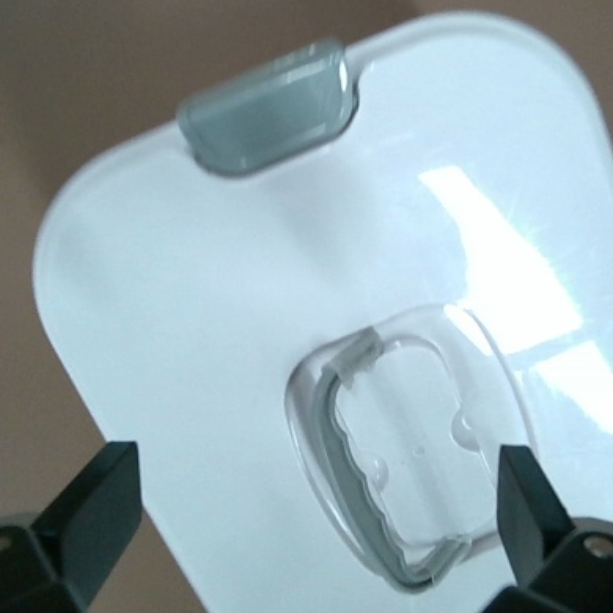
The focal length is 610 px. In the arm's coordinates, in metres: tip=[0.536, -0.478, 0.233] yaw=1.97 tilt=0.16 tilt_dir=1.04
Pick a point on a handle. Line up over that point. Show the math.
Handle: at (349, 458)
Spot straight below the gripper: (310, 347)
Offset right in the picture ~ 0.015 m
Offset up in the picture ~ -0.054 m
Picture right, in the arm's axes = (cos(yaw), sin(yaw)) = (cos(1.97), sin(1.97)) = (-0.389, 0.921)
Picture up, in the arm's axes = (-sin(yaw), cos(yaw)) = (-0.921, -0.389)
Move = offset right * picture right + offset up * picture up = 0.015 * (-0.389, 0.921) + (-0.054) * (-0.921, -0.389) = (0.044, 0.035) m
New position = tip + move = (0.536, -0.478) + (0.044, 0.035) = (0.580, -0.443) m
Distance to move = sqrt(0.044**2 + 0.035**2) = 0.056 m
Lined up before moving (within 0.02 m)? 0.056 >= 0.02, so no
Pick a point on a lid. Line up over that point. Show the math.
Lid: at (241, 286)
Spot straight below the gripper: (310, 347)
Offset right in the picture ~ -0.027 m
Offset up in the picture ~ 0.028 m
Picture right, in the arm's axes = (cos(yaw), sin(yaw)) = (cos(1.97), sin(1.97)) = (-0.389, 0.921)
Picture up, in the arm's axes = (-sin(yaw), cos(yaw)) = (-0.921, -0.389)
Move = offset right * picture right + offset up * picture up = -0.027 * (-0.389, 0.921) + 0.028 * (-0.921, -0.389) = (-0.015, -0.036) m
New position = tip + move = (0.536, -0.478) + (-0.015, -0.036) = (0.521, -0.514) m
Distance to move = sqrt((-0.015)**2 + (-0.036)**2) = 0.039 m
Lined up before moving (within 0.02 m)? 0.039 >= 0.02, so no
